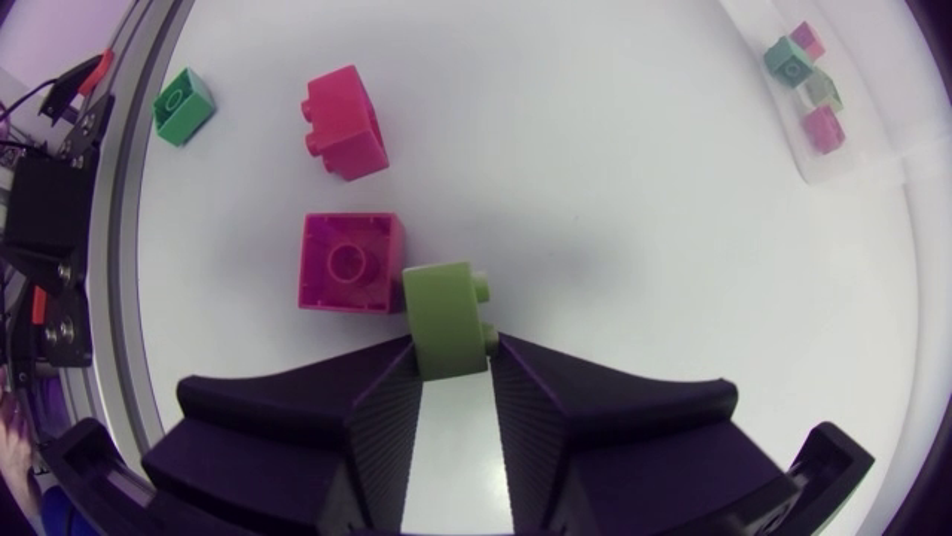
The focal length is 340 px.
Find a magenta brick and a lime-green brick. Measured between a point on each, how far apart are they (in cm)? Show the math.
Magenta brick: pixel (345, 140), depth ~ 10.2 cm
Lime-green brick: pixel (444, 291), depth ~ 9.2 cm
Gap across the image ~ 5.7 cm
Depth gap = 10.2 - 9.2 = 1.0 cm
Straight-line distance = sqrt(gap across the image**2 + depth gap**2) = sqrt(5.7**2 + 1.0**2) = 5.8 cm
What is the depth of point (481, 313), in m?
0.122
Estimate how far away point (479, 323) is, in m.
0.092
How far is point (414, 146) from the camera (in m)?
0.133
